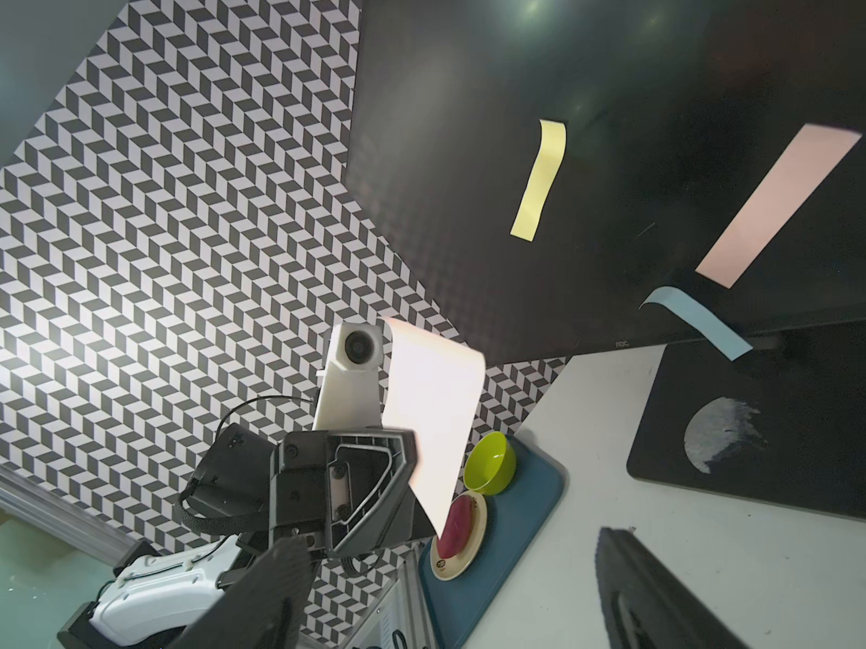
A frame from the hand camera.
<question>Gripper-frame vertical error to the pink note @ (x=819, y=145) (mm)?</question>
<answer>Up: 88 millimeters.</answer>
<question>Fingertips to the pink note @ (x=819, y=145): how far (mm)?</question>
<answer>Roughly 212 millimeters.</answer>
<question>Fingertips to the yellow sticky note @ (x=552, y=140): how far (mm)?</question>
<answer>Roughly 233 millimeters.</answer>
